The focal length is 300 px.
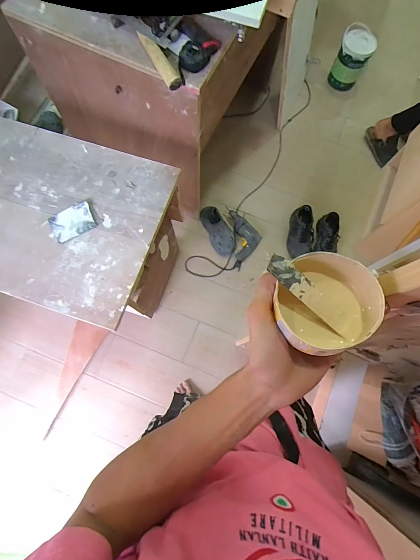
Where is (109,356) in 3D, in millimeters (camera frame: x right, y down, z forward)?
(-424, 322, 1249)

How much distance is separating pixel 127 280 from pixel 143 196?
0.799 feet

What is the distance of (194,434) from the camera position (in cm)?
29.3

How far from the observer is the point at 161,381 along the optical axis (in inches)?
50.12

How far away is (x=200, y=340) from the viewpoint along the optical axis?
4.409ft

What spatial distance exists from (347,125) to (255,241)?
880mm

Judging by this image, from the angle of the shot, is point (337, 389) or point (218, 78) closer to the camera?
point (218, 78)

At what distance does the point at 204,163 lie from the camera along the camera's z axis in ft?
5.139

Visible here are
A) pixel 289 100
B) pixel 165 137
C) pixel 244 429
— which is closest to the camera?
pixel 244 429

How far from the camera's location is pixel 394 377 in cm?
96.1

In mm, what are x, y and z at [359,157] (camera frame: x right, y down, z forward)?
(803, -657, 1591)

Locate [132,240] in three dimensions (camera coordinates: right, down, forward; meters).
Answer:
(-0.204, -0.103, 0.776)

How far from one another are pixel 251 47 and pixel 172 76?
1.562ft

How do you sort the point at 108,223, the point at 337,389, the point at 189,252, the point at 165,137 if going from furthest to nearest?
the point at 189,252 > the point at 337,389 > the point at 165,137 > the point at 108,223

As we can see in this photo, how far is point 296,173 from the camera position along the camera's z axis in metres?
1.599

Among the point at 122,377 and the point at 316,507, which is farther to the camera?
the point at 122,377

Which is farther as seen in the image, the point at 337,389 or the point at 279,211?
the point at 279,211

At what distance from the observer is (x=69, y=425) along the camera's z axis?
3.947 ft

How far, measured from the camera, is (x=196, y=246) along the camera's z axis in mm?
1434

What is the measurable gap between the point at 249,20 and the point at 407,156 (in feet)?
3.034

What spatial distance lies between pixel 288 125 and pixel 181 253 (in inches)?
37.07

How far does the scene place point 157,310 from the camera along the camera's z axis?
1324 millimetres

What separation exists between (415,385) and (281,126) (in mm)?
1382
